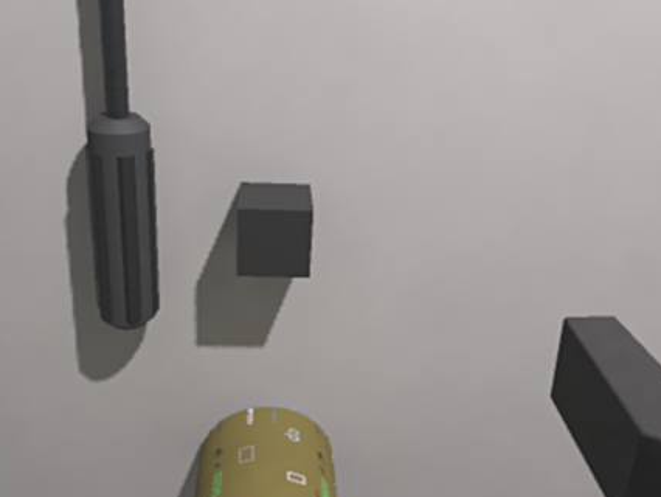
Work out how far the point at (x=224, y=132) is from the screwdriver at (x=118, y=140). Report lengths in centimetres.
approx 3.6 cm
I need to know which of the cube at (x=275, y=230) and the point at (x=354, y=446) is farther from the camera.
Farther: the point at (x=354, y=446)
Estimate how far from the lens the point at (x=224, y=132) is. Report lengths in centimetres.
It's about 22.9 cm away.
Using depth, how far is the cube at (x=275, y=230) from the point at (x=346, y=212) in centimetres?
About 3.5 cm, straight-line.
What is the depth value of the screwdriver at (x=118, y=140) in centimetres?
Around 20.7 cm.
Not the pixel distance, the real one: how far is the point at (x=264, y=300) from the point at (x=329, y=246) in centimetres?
About 3.2 cm, straight-line.
